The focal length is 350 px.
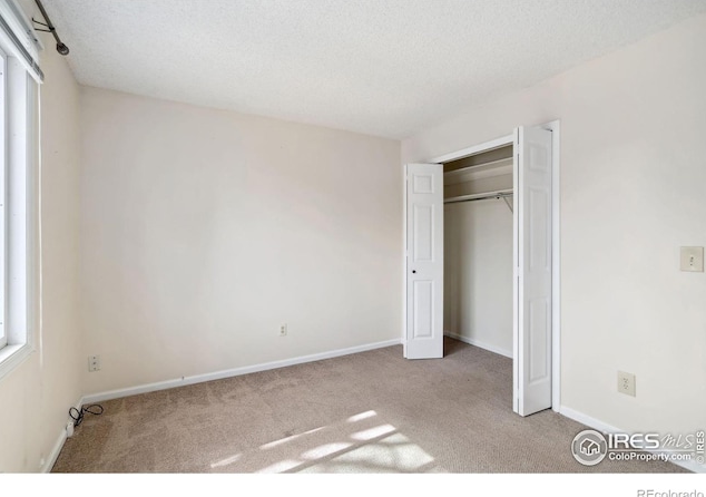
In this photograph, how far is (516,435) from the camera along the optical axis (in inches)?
89.6

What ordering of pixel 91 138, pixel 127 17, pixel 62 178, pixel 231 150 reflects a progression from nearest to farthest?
pixel 127 17 → pixel 62 178 → pixel 91 138 → pixel 231 150

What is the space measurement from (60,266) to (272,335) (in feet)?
6.01

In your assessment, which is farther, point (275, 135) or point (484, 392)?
point (275, 135)

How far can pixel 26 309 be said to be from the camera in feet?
5.64

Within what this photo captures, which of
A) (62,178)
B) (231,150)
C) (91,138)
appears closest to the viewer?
(62,178)

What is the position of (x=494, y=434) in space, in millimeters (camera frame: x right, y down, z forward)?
(933, 1218, 2298)

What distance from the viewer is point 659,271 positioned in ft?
6.79

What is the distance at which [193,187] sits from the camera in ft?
10.3

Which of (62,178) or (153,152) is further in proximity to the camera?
(153,152)

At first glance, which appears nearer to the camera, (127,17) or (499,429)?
(127,17)

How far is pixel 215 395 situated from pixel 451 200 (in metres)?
3.27

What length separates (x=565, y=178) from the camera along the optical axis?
255 centimetres

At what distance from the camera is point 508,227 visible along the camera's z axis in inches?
151

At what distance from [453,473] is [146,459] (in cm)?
176

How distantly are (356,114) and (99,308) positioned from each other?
2.82 meters

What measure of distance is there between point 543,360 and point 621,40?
7.13 feet

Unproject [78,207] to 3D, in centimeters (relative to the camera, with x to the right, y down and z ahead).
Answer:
(-211, -31, 268)

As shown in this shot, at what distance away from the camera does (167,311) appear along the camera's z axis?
9.99 ft

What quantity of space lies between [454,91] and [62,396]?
11.8 ft

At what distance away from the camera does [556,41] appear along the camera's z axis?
2.17m

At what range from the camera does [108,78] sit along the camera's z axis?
2.64 meters

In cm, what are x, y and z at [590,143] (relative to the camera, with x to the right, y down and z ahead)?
(163, -72, 240)
